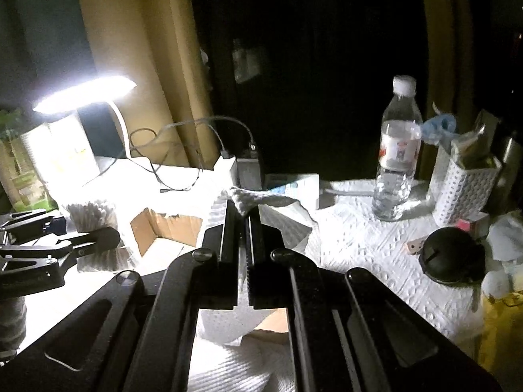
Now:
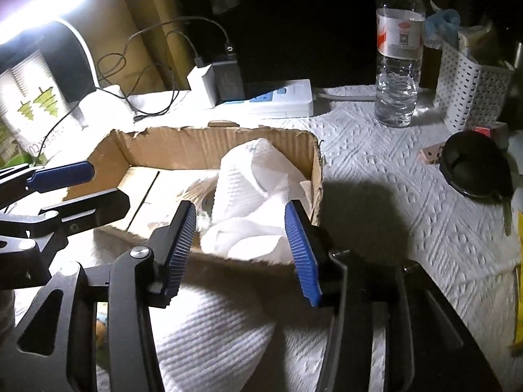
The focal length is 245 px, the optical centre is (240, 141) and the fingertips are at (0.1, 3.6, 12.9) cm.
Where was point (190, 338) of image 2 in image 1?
[211, 377]
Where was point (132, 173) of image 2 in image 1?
[157, 243]
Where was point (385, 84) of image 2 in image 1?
[383, 184]
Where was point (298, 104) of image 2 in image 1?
[306, 198]
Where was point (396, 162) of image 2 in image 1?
[383, 254]
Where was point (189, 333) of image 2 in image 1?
[210, 374]
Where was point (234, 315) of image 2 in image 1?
[242, 364]
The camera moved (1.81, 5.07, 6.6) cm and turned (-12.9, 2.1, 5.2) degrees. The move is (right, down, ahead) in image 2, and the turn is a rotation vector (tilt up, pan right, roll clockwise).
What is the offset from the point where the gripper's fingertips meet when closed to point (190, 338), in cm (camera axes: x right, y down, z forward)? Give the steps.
Match in image 1: (211, 377)
Lens distortion: too large to triangulate
Estimated depth ≈ 12.2 cm
Right of the camera ≈ -3.3 cm
Down from the camera ≈ 13.2 cm
Offset = (right, down, depth) - fingertips = (-3.3, 13.2, 12.2) - (0.1, 3.6, 12.9) = (-3.4, 9.6, -0.7) cm
If I closed now, would that point be between the fingertips? no
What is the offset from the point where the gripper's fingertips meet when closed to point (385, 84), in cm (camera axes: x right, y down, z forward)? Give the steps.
Match in image 1: (383, 184)
Lens distortion: too large to triangulate
Estimated depth ≈ 27.0 cm
Right of the camera ≈ 18.7 cm
Down from the camera ≈ -7.3 cm
Offset = (right, down, depth) - fingertips = (18.7, -7.3, 27.0) - (0.1, 3.6, 12.9) = (18.6, -10.9, 14.1) cm
If I closed now, would that point be between the fingertips? no
